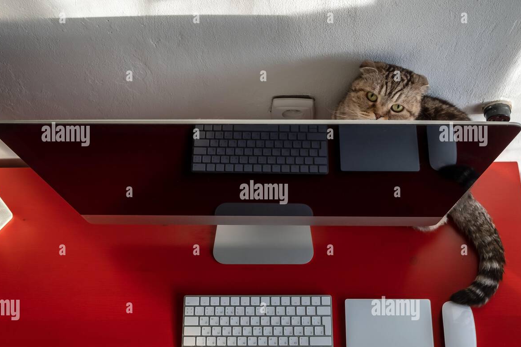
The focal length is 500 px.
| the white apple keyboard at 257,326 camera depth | 873 millimeters |
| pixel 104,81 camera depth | 892 millimeters |
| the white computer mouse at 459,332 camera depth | 869 millimeters |
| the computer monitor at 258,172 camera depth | 756 millimeters |
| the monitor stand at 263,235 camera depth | 936 millimeters |
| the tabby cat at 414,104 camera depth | 909 millimeters |
